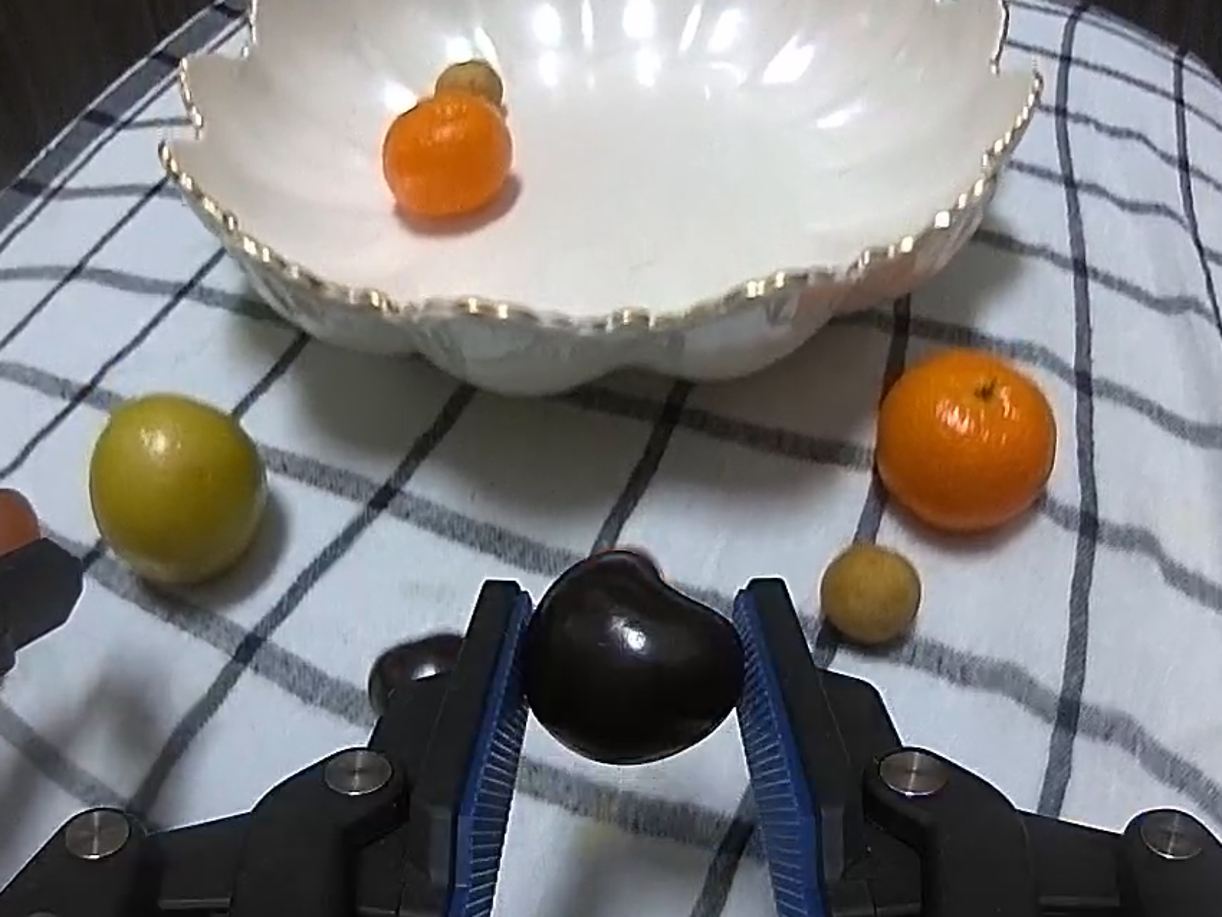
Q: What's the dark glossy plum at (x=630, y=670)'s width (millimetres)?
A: 27 millimeters
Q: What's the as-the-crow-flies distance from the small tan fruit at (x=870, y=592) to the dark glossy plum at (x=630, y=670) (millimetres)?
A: 96 millimeters
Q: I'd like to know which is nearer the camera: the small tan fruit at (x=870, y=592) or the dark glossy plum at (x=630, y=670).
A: the dark glossy plum
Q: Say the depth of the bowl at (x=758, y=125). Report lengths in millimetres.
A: 332 millimeters
